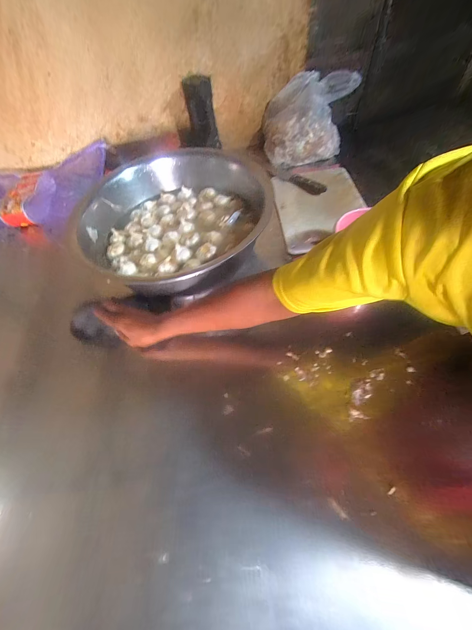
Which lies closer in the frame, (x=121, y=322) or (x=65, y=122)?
(x=121, y=322)

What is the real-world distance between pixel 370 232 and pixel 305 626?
18.70 inches

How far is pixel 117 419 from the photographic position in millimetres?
486

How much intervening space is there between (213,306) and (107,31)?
0.82 m

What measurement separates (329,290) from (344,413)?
0.834 ft

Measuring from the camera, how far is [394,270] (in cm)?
23.5

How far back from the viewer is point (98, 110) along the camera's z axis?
793 mm

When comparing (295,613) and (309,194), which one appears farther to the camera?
(309,194)

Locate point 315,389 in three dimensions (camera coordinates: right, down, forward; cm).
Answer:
(14.8, 13.9, 45.2)

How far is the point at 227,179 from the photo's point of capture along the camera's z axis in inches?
27.04

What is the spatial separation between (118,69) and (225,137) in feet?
1.24

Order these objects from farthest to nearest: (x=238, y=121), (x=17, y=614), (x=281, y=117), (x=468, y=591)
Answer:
(x=238, y=121) > (x=281, y=117) > (x=17, y=614) > (x=468, y=591)

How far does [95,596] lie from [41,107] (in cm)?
120.8

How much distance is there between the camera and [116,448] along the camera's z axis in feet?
1.50

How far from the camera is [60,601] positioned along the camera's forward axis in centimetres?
35.3

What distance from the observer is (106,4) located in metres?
0.65

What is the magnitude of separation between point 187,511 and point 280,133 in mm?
1013

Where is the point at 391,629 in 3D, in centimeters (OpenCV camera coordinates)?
(18.8, 38.1, 29.5)

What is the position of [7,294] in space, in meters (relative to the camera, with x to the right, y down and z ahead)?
(-0.755, -0.067, 0.802)

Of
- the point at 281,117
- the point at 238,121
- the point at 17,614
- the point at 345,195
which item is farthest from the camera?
the point at 238,121

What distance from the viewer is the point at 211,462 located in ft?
1.36

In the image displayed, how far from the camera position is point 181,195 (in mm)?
678

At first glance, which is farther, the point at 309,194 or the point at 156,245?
the point at 309,194
